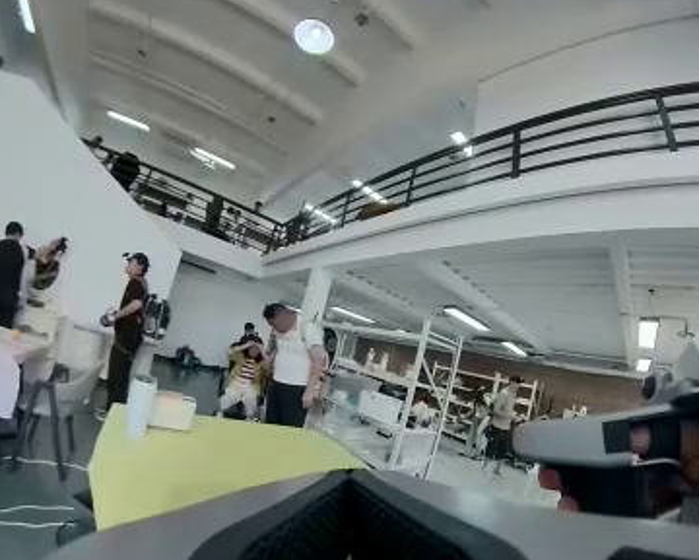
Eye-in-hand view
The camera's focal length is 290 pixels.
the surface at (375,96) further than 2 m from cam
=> Yes.
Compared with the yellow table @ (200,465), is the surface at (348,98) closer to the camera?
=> No.
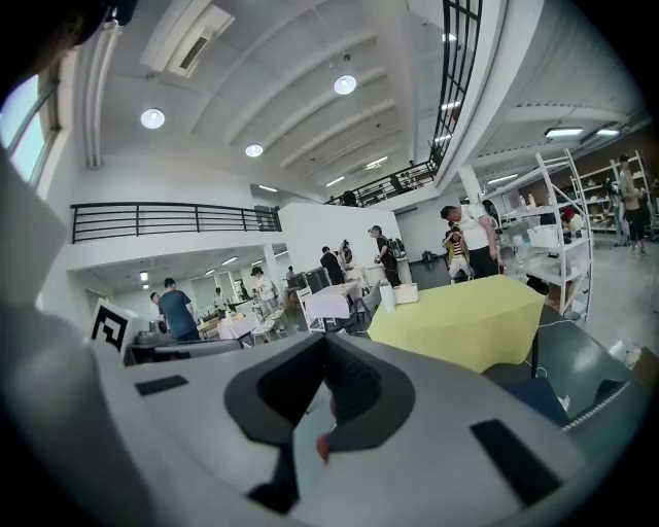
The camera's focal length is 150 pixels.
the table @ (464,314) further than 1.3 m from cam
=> No.
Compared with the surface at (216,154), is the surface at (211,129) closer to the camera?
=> Yes.
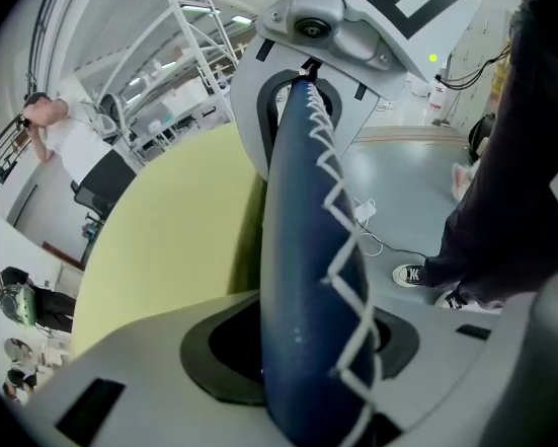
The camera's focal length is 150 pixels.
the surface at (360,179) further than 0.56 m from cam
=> Yes.
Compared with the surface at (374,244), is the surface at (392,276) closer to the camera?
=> Yes.
